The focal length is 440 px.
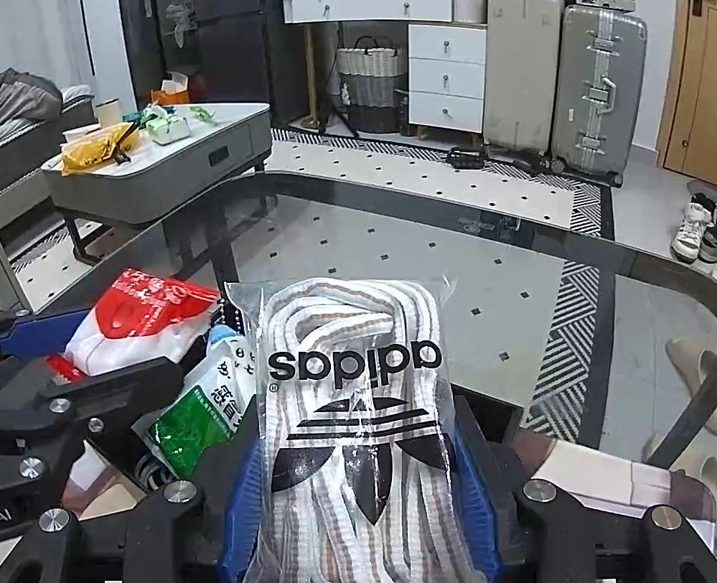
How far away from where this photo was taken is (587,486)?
8.78 inches

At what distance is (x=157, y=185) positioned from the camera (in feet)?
3.261

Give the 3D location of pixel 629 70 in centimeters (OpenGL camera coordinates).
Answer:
(103.7, 85.2, -129.7)

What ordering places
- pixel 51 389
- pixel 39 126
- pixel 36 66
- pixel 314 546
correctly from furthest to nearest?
pixel 36 66 > pixel 39 126 > pixel 51 389 > pixel 314 546

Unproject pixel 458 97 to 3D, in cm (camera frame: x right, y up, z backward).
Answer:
(43.5, 85.0, -176.2)

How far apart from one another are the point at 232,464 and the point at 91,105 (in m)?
2.046

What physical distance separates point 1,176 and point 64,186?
1.838ft

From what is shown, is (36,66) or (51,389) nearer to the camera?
(51,389)

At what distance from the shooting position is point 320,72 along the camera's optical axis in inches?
87.10

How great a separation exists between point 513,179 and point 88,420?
1.747 m

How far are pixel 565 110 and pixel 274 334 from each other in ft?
5.995

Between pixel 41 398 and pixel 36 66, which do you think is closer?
pixel 41 398

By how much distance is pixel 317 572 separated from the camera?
0.089 metres

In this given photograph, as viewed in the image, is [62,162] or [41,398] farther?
[62,162]

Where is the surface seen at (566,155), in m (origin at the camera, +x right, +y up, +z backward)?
(0.876, 0.577, -1.649)

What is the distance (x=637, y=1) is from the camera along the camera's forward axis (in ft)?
4.671

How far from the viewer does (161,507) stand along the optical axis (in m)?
0.069

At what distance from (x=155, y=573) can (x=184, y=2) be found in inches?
112.07

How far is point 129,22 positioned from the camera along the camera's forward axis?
2.249 meters

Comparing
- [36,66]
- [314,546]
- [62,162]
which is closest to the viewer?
[314,546]

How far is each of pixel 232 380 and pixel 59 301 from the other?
0.319 m

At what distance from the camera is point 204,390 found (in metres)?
0.206

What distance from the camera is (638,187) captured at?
1619 mm
